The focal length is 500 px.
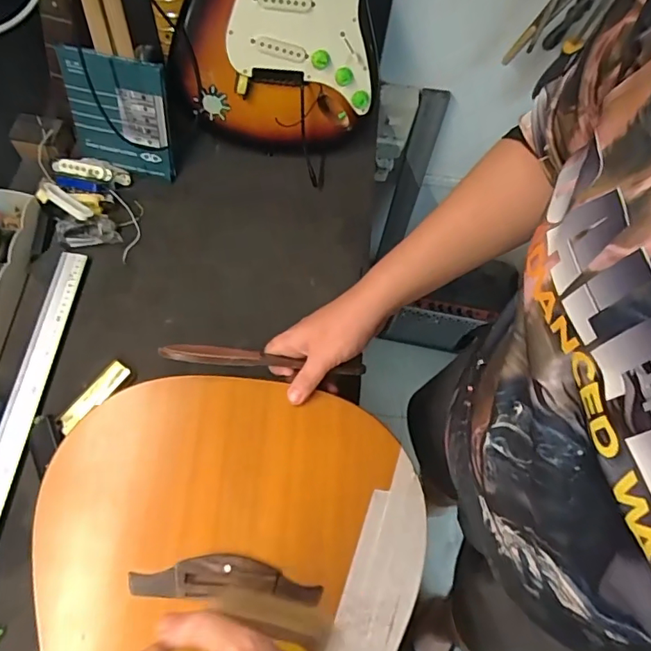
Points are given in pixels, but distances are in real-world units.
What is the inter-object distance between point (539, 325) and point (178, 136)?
2.129 feet

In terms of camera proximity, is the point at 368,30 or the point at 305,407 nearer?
the point at 305,407

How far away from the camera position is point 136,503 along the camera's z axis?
1.639ft

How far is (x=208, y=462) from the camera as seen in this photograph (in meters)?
0.523

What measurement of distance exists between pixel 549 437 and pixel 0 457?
61.5cm

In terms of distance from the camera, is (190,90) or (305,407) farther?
(190,90)

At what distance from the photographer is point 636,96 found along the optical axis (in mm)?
231

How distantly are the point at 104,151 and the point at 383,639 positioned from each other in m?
0.734

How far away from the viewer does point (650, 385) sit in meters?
0.231

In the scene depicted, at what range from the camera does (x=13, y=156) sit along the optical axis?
2.543 ft

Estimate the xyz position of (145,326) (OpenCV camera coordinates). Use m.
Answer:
(-0.255, 0.000, 0.690)

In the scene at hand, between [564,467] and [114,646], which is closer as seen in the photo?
[564,467]

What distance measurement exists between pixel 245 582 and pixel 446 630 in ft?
2.717

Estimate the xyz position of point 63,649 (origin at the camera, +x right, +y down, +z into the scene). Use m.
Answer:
(-0.237, 0.290, 0.457)

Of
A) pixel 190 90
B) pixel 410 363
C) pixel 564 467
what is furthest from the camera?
pixel 410 363

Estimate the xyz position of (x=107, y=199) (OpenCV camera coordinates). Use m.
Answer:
(-0.328, -0.190, 0.720)

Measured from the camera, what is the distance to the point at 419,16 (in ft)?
2.521

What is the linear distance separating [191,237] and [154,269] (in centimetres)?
7.5

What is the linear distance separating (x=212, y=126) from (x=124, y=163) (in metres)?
0.150

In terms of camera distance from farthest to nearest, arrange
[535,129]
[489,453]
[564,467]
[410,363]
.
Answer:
[410,363], [535,129], [489,453], [564,467]

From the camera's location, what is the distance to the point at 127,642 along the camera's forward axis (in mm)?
464

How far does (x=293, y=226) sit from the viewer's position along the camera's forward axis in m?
0.771

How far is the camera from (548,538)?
0.317 meters
